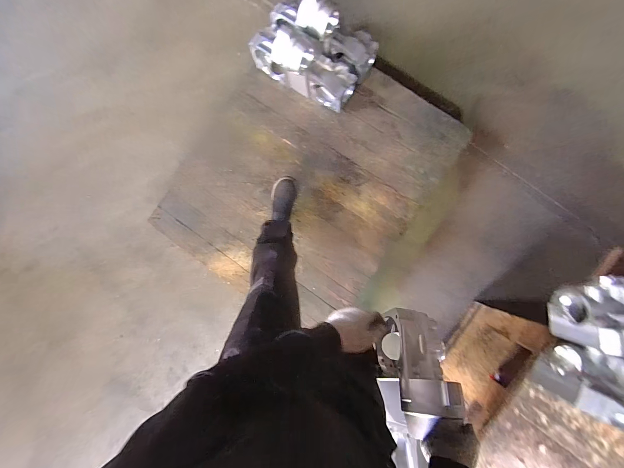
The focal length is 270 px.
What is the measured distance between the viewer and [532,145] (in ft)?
4.94

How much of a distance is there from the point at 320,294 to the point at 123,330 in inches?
41.28

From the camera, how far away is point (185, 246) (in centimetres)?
132.3

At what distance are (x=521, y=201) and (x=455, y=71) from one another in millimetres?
872

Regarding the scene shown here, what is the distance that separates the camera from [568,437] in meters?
0.80

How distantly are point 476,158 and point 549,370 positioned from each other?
980mm

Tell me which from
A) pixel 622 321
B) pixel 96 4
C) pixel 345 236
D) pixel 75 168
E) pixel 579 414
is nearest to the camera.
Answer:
pixel 622 321

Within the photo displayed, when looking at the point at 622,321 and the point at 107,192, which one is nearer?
the point at 622,321

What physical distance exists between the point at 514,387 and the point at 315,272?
78.5 cm

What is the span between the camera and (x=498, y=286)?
1.18 meters

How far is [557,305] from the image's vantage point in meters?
0.78

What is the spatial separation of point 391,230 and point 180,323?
1.16 metres

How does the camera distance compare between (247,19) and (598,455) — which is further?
(247,19)

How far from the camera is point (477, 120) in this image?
1688 mm

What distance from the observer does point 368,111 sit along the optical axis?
1.30 metres

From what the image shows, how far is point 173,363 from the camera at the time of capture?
1.42m

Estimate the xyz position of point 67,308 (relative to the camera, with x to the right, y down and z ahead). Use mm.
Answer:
(-1297, 395, 1457)

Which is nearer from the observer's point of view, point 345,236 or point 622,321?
point 622,321

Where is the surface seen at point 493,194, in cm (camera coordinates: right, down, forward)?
(92.3, -20.2, 139.8)

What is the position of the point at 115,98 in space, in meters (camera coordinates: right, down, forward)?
(-1.102, -0.763, 1.543)

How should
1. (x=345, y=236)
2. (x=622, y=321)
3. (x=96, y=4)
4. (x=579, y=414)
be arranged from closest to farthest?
(x=622, y=321) → (x=579, y=414) → (x=345, y=236) → (x=96, y=4)

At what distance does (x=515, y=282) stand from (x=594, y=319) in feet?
1.42

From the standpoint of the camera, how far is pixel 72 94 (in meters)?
1.57
